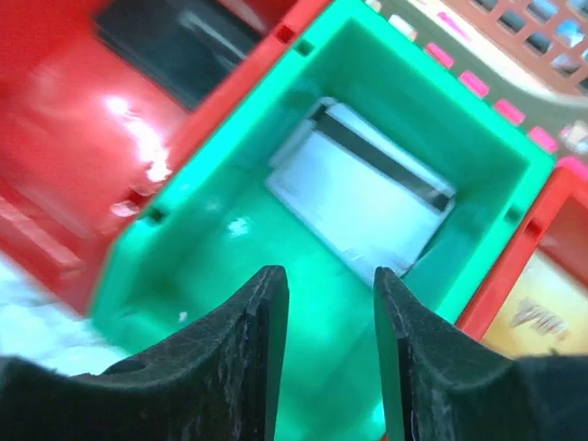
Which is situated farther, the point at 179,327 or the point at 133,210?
the point at 179,327

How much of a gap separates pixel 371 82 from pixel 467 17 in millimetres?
95

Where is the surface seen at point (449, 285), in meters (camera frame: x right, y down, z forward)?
(0.064, 0.027, 0.186)

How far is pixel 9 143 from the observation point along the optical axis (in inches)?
10.07

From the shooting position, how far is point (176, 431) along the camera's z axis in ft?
0.186

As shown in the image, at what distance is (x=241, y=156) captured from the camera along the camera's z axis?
0.201 metres

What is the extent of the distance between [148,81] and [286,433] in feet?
0.641

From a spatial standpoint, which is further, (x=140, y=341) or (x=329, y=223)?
(x=329, y=223)

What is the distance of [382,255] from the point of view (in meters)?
0.251

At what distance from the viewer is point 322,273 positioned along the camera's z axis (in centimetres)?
25.4

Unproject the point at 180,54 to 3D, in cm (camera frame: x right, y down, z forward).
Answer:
(-6.1, -9.1, 26.4)

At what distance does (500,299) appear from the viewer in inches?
7.12

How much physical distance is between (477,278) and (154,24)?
8.51 inches

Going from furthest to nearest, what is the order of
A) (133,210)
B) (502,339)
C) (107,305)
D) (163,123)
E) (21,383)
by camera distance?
(163,123)
(502,339)
(107,305)
(133,210)
(21,383)

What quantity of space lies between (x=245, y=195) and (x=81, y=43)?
0.121 meters

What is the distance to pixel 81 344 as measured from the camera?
0.246 metres

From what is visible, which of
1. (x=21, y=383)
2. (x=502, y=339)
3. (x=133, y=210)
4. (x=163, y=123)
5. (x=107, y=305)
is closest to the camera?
(x=21, y=383)

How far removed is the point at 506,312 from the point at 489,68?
0.131 meters

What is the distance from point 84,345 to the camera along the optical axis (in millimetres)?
246

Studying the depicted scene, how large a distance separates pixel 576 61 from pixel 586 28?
0.020m

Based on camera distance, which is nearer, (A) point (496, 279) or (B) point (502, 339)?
(A) point (496, 279)

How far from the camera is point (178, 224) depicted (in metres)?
0.192

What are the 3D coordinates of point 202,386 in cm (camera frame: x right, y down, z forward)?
(-1.2, 2.3, 6.6)
